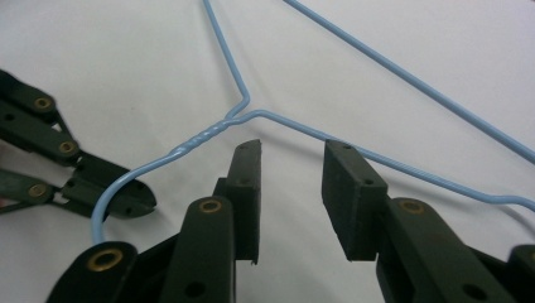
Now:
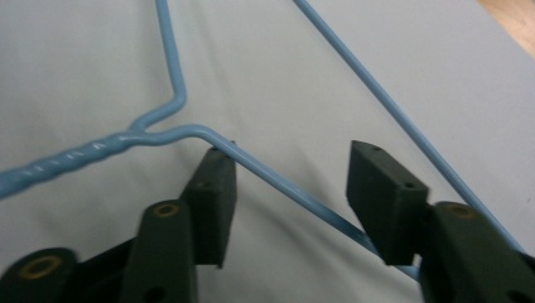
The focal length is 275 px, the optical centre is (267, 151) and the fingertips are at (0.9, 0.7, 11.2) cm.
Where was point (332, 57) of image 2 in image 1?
[343, 45]
